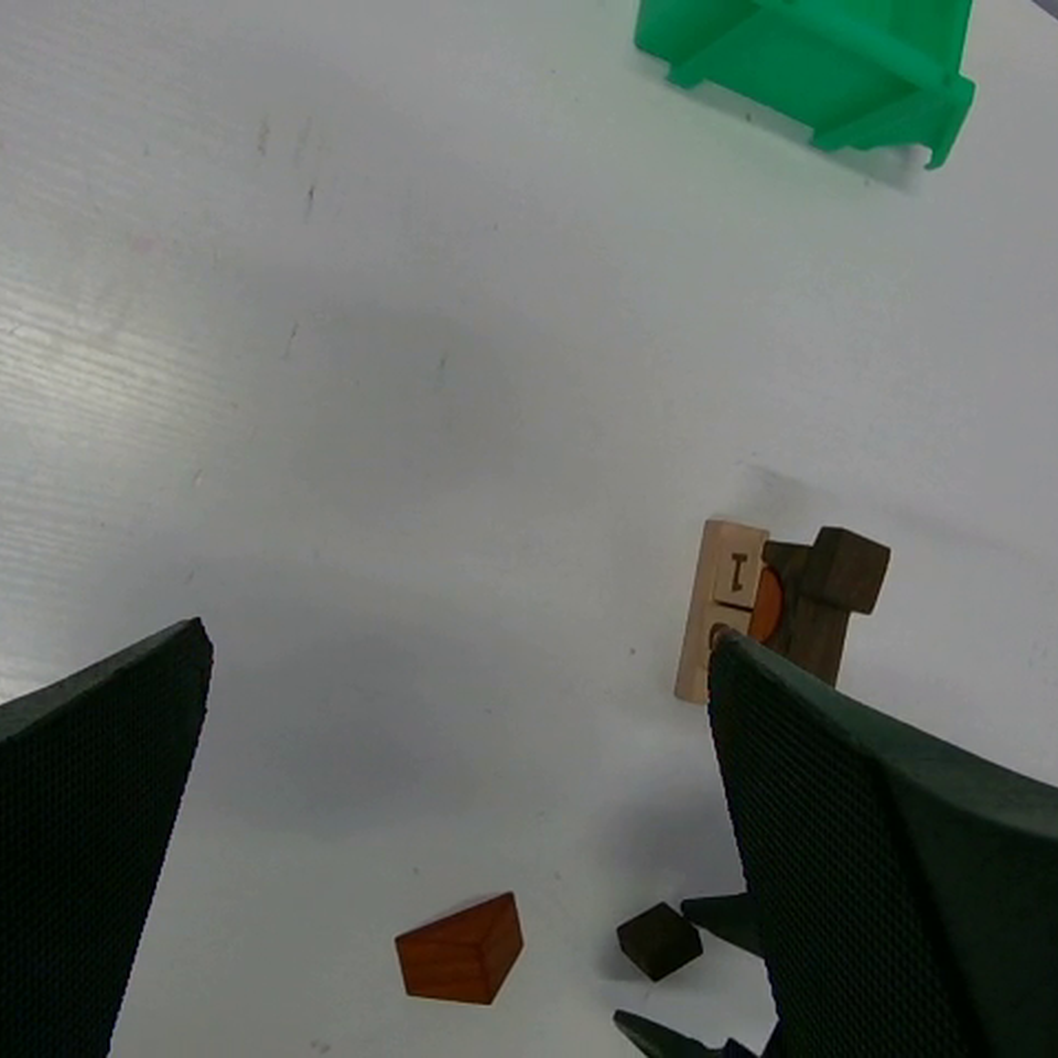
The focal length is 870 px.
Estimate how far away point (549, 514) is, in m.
0.40
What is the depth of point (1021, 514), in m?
0.51
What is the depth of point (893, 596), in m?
0.48
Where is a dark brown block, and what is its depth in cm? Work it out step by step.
Pixel: (459, 959)
Opposite edges: (406, 984), (521, 939)
Apparent size = sqrt((521 - 406)^2 + (984 - 939)^2) = 123 px
True size ≈ 5.5 cm
Depth = focal length * true size / apparent size = 870 * 5.5 / 123 = 38.9 cm
